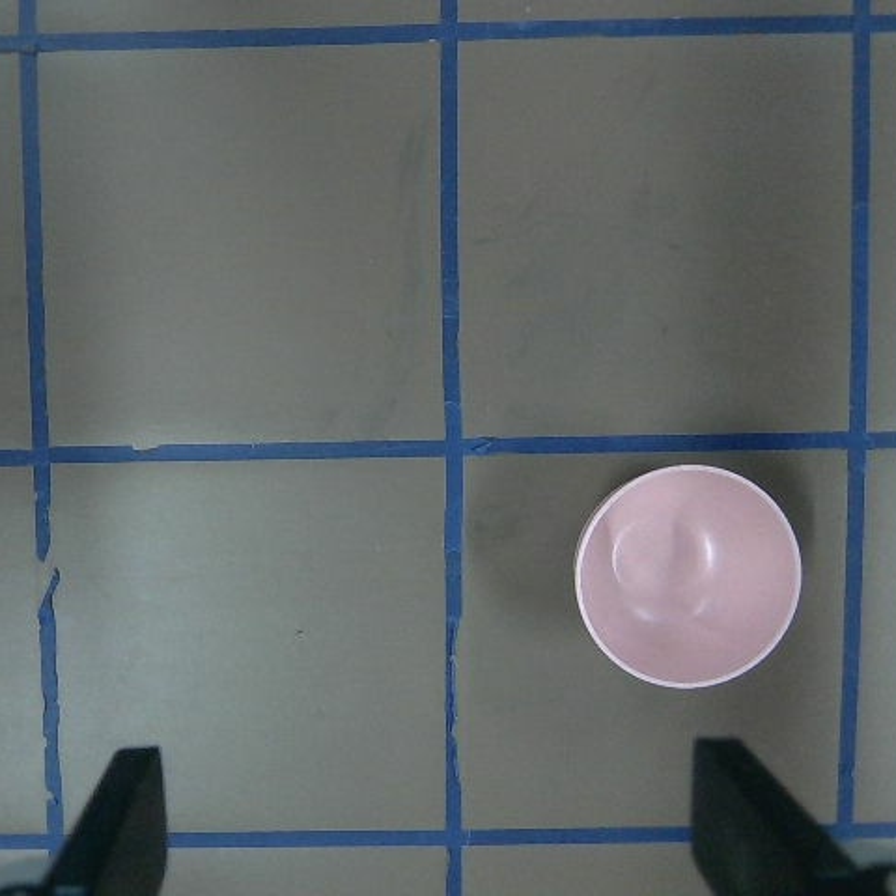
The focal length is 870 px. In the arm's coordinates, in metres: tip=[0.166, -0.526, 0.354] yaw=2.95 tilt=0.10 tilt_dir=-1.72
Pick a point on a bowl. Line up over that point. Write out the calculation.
Bowl: pixel (687, 564)
Spot straight below the gripper: (388, 544)
Offset right in the image ≈ 0.176 m
Offset up in the image ≈ -0.016 m
Image right, in the arm's axes = (cos(yaw), sin(yaw)) = (cos(2.95), sin(2.95)) = (-0.982, 0.190)
Image up, in the arm's axes = (-sin(yaw), cos(yaw)) = (-0.190, -0.982)
Move = offset right * image right + offset up * image up = 0.176 * (-0.982, 0.190) + (-0.016) * (-0.190, -0.982) = (-0.170, 0.049) m
Target = tip + move = (0.166, -0.526) + (-0.170, 0.049) = (-0.004, -0.477) m
Distance to move = sqrt((-0.170)^2 + 0.049^2) = 0.177 m
Lined up to begin with (within 0.02 m)? 0.177 >= 0.02, so no
